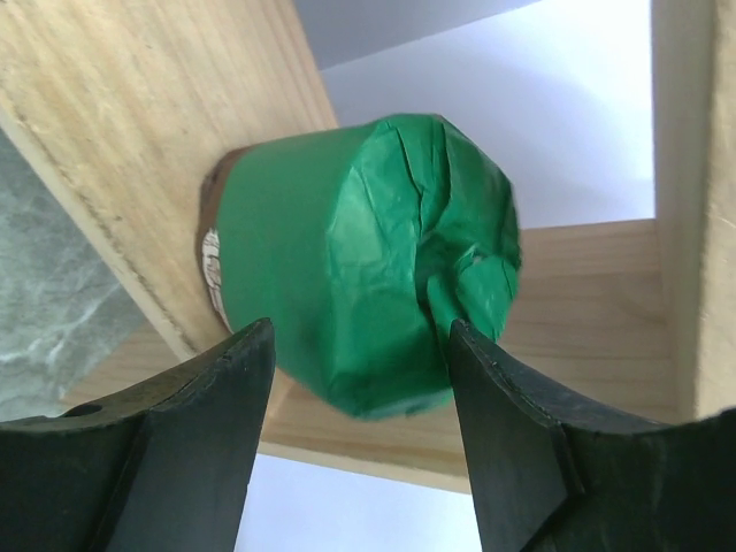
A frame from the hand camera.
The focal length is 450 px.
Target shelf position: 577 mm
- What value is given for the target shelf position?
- 577 mm
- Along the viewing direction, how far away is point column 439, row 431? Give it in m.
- 0.218 m
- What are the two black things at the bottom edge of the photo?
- They are the fingers of the gripper.
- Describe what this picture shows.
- A robot gripper's two black fingers are near a green, roughly cylindrical object with a crumpled end, which sits among light wooden boards.
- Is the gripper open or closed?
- It is open.
